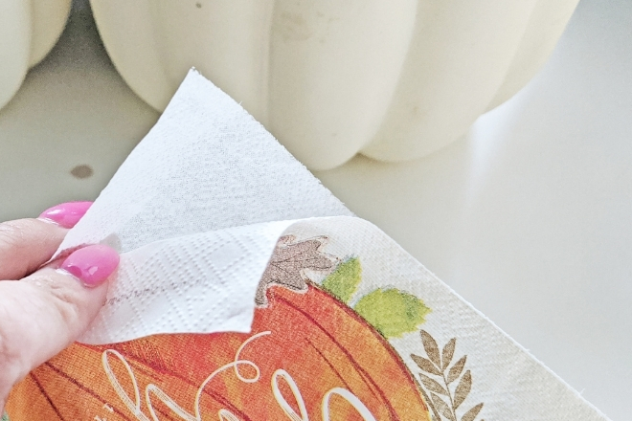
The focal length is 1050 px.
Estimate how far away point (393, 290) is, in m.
0.254
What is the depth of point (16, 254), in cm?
26.0
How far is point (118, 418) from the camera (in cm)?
25.2
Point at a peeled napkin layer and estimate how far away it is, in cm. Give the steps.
Pixel: (195, 219)
Edge pixels: (121, 340), (256, 121)
Size in pixels = √((256 − 121)² + (340 − 121)²) = 257 px
Physical size ≈ 6.4 cm
Distance = focal length × physical size / size in pixels = 1050 × 6.4 / 257 = 26.1 cm
